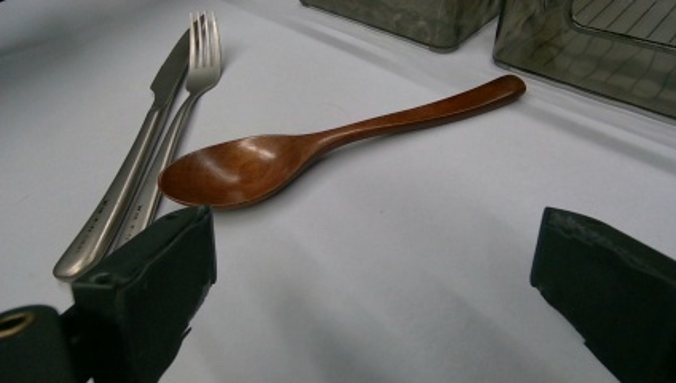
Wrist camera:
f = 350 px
Pick the farther one: the fork located at (190, 83) or the spot at pixel (185, 19).

the spot at pixel (185, 19)

What's the distance from my viewpoint to the spot at pixel (282, 364)?

4.6 inches

how far between the fork located at (190, 83) and the wooden spoon located at (319, 152)

4.8 inches

Camera distance of the wooden spoon located at (319, 152)?

6.4 inches

how far away is the spot at pixel (630, 208) from the camera in this shot

5.0 inches

Q: distance between the spot at pixel (630, 208) and the spot at pixel (477, 83)?

3.6 inches

